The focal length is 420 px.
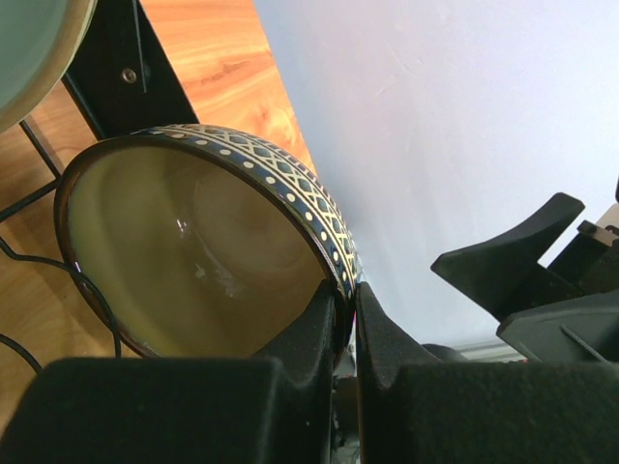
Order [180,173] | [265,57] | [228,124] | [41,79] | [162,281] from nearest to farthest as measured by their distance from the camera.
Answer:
1. [41,79]
2. [180,173]
3. [162,281]
4. [228,124]
5. [265,57]

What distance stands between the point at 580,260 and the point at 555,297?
0.036 metres

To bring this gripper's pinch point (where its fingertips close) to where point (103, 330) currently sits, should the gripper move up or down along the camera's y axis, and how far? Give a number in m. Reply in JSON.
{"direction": "down", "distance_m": 0.025}

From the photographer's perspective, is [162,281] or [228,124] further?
[228,124]

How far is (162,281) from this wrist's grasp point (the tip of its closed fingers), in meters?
0.079

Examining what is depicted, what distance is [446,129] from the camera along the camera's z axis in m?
0.575

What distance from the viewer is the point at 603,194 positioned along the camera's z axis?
1.890 feet

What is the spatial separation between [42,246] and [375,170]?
49.8cm

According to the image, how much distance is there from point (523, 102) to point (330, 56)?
0.878 ft

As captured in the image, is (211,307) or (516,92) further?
(516,92)

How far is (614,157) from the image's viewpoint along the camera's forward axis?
0.547 m

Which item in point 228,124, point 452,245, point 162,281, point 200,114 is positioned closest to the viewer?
point 162,281

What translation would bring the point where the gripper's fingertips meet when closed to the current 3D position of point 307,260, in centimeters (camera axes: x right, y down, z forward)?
(-1.4, -0.9, 0.7)

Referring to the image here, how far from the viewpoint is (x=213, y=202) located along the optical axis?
16.2 cm

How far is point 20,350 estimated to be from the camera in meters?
0.163

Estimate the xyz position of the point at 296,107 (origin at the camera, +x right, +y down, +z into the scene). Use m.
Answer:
(-0.017, -0.176, 0.596)

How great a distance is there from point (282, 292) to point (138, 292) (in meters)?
0.060

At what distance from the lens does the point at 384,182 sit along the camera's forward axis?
631 mm

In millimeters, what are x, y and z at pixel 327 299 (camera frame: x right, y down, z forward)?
(5, 19, 118)

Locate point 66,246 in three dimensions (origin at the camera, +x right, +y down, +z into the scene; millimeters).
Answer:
(-87, 5, 157)

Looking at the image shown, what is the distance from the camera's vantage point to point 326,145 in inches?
24.28

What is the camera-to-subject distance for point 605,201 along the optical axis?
0.579m

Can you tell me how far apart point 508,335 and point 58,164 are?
0.744ft

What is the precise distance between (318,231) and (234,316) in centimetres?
7.6

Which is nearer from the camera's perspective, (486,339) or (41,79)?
(41,79)

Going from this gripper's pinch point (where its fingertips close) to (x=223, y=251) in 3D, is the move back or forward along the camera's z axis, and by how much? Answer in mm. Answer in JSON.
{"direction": "forward", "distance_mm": 25}

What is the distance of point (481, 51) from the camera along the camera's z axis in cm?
51.9
